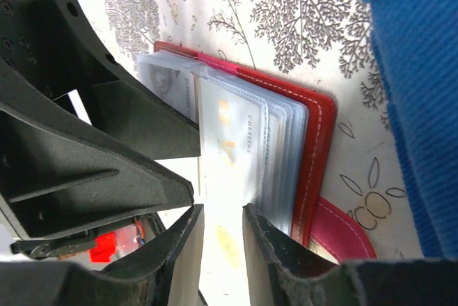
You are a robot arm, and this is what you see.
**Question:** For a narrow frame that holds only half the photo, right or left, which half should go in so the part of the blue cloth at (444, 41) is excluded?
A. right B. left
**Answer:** B.

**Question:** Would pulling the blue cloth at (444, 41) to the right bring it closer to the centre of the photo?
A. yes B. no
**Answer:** B.

